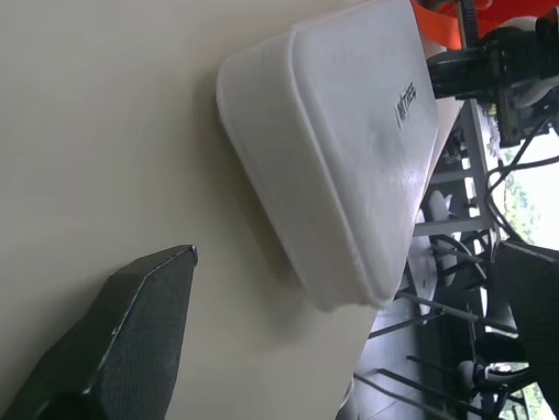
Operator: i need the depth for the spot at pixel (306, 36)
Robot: 0.104 m
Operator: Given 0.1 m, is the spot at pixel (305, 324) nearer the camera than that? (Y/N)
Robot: N
